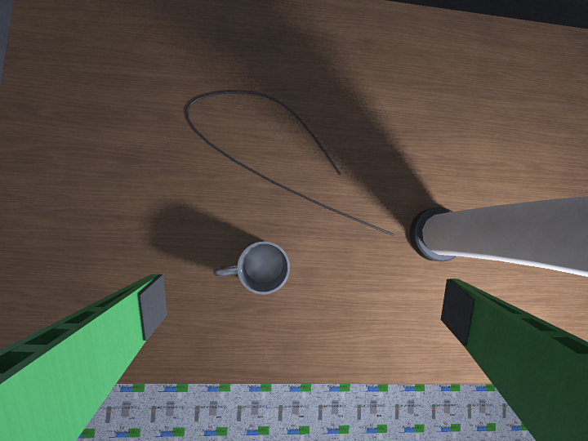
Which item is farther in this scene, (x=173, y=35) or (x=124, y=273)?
(x=173, y=35)

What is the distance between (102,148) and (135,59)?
0.509 feet

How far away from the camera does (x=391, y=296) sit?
1.516 feet

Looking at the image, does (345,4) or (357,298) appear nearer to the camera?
(357,298)

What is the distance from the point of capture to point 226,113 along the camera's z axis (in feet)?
1.514

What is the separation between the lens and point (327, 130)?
18.78 inches

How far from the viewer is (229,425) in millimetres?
1142

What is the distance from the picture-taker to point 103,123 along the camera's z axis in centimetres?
43.9

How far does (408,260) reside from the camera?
47.1cm

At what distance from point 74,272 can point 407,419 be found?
1.392 meters

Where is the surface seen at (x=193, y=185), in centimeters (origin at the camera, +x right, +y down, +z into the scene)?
(-16.0, -5.5, 44.5)

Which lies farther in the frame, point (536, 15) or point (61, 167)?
point (536, 15)

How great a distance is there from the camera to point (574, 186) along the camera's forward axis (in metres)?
0.517

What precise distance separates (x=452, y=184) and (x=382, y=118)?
170 millimetres

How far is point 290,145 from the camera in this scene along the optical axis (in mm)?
468

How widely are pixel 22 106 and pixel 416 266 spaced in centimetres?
67.1

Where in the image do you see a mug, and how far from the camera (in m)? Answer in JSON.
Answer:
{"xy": [260, 268], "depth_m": 0.440}

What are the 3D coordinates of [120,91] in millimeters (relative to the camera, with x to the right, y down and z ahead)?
(-276, -206, 447)
